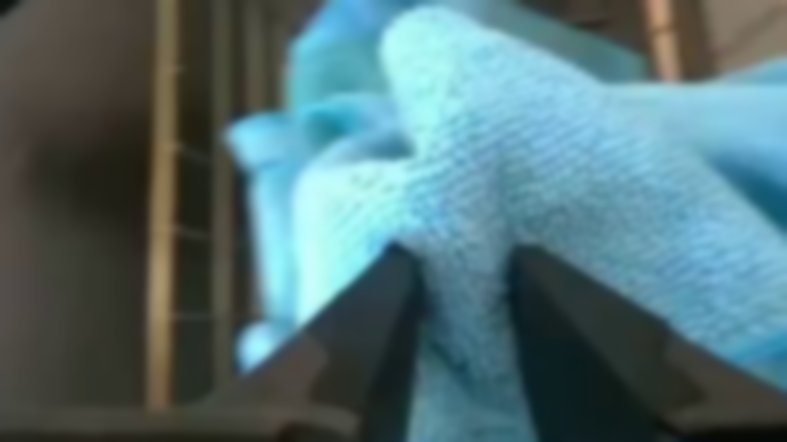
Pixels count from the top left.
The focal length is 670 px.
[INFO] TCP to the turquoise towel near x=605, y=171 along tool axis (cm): 1
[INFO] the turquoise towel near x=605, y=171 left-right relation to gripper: right
